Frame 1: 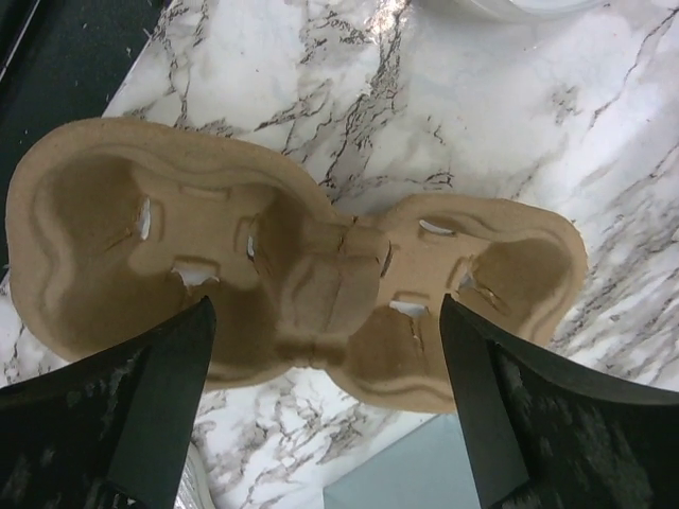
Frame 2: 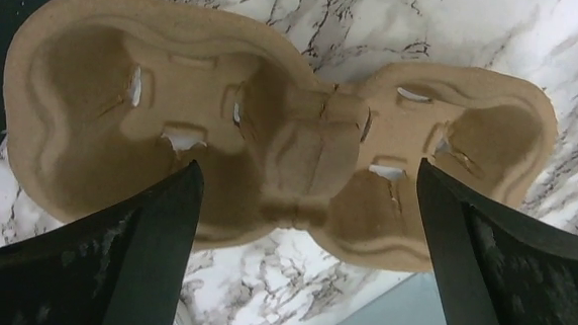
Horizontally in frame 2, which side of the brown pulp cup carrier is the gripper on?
right

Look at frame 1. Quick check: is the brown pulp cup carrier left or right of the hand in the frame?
left

